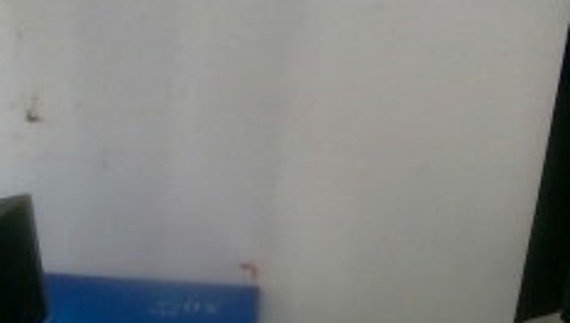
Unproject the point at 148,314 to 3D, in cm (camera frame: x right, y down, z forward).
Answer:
(-6.5, 7.2, 24.4)

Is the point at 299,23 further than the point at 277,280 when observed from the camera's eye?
No

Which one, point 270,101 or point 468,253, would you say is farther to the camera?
point 468,253

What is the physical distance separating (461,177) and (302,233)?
0.09 meters

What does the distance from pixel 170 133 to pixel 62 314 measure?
0.10 m

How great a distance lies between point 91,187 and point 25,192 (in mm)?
36

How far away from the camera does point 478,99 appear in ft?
0.88

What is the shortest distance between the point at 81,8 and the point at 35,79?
0.04 meters

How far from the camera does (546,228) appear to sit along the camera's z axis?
1.288ft

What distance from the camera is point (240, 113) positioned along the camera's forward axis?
0.27 m

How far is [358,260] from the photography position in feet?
0.93

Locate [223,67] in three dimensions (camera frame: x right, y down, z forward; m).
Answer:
(-0.030, -0.045, 0.260)

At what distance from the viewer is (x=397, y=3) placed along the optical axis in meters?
0.26

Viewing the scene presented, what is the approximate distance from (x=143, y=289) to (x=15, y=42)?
0.14 metres

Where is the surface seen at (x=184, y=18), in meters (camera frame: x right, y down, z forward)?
(-0.048, -0.068, 0.254)

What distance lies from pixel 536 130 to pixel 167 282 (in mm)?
204

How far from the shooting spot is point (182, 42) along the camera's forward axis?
25.6 centimetres

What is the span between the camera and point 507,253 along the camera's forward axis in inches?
11.27

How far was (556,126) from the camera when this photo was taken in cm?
39.0

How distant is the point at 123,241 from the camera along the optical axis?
10.92 inches
